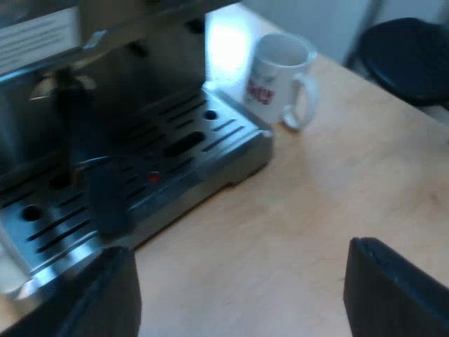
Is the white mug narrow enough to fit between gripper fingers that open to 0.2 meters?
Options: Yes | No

Yes

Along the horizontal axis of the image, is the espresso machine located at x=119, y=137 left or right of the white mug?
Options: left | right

left

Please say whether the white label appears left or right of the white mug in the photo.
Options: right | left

left

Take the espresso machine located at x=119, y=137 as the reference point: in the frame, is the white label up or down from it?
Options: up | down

up

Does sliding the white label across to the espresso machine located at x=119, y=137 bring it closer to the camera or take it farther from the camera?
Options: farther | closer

farther

